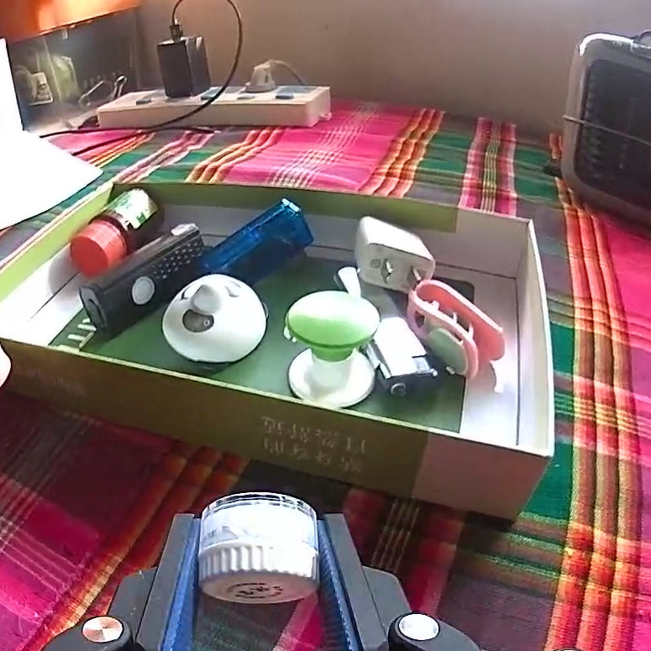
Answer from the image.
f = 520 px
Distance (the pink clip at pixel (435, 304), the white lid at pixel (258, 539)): 0.14 metres
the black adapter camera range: 0.46 metres
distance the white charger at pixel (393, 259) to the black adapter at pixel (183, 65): 0.40 metres
